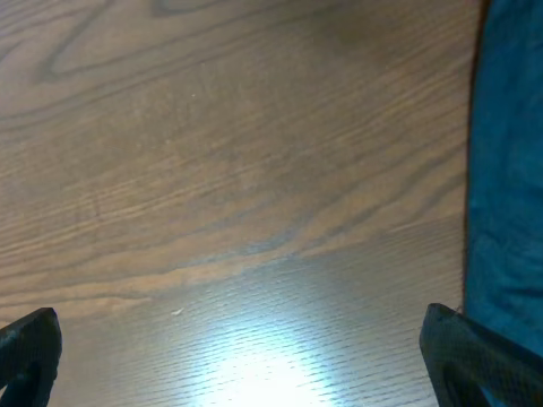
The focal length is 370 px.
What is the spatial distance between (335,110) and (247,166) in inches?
3.41

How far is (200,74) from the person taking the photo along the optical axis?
0.321 m

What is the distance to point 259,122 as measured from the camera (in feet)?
1.034

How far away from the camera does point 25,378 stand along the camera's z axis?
0.079 meters

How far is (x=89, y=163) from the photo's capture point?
33.6cm

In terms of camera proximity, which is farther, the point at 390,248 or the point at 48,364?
the point at 390,248

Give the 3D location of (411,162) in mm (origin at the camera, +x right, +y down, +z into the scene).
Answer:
(109, -33, 300)

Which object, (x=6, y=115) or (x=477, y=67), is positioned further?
(x=6, y=115)

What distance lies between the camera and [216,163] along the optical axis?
1.050 ft

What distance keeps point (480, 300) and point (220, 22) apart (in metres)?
0.308

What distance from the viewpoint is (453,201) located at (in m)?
0.296

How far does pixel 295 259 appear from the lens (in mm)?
312

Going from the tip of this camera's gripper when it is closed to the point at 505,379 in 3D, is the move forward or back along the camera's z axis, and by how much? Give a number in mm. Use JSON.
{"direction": "back", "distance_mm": 24}

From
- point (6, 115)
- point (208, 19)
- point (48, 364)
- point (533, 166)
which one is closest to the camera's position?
point (48, 364)

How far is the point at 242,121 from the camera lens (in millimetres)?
317

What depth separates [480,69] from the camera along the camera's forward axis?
289 millimetres

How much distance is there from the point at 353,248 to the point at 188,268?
0.144m

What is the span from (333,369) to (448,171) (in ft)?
0.602

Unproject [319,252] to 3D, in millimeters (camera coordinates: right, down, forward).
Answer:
(39, 41, 309)

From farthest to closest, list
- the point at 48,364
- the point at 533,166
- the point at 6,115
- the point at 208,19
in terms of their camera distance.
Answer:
the point at 6,115, the point at 208,19, the point at 533,166, the point at 48,364

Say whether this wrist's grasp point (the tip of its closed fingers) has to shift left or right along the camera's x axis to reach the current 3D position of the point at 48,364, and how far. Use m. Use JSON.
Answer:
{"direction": "left", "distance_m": 0.047}

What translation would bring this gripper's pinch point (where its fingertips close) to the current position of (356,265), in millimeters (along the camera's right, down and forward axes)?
(77, 16, 211)

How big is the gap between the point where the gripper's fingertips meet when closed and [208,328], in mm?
245

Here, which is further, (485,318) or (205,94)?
(205,94)

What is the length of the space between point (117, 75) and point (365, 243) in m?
0.270

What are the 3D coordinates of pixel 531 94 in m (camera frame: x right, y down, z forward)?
(0.183, -0.078, 0.276)

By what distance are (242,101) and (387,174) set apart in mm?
135
